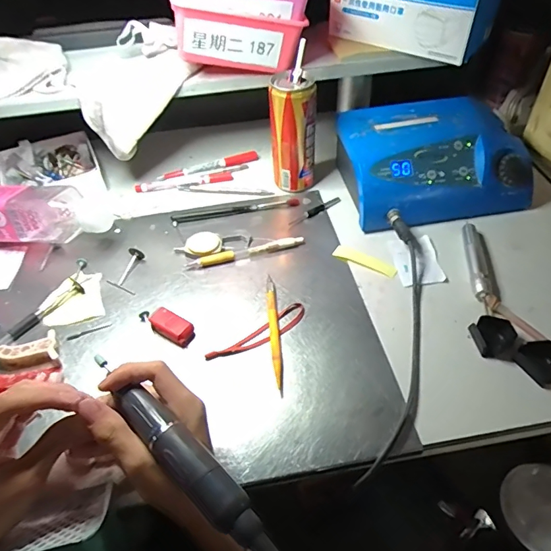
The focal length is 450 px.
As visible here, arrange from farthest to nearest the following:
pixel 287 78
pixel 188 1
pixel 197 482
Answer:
pixel 287 78 > pixel 188 1 > pixel 197 482

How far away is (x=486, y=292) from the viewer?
18.07 inches

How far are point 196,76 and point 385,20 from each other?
0.237m

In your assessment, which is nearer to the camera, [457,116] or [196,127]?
[457,116]

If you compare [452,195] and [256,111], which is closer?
[452,195]

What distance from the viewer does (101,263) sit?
0.513m

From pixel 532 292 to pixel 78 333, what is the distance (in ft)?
1.546

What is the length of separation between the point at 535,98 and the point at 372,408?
0.510 m

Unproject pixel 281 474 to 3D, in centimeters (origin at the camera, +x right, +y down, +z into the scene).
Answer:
(0.5, 16.0, 36.1)

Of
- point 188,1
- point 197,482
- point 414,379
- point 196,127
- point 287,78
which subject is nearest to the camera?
point 197,482

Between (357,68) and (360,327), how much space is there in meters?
0.332

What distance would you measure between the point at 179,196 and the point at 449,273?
35.1 cm

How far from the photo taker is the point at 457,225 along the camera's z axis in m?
0.539

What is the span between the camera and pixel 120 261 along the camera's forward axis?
0.508 metres

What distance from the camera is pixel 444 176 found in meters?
0.531

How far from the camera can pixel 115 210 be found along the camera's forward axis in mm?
555

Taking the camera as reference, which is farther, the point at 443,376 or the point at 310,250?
the point at 310,250

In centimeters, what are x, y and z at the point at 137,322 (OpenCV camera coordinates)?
(-13.9, 4.7, 45.0)

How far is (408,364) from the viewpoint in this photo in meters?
0.419

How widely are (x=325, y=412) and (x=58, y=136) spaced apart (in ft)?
1.654

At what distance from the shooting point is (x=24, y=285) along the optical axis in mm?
502

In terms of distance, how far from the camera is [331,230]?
0.551 m

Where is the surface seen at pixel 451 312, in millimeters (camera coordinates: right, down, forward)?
(182, 39, 464)
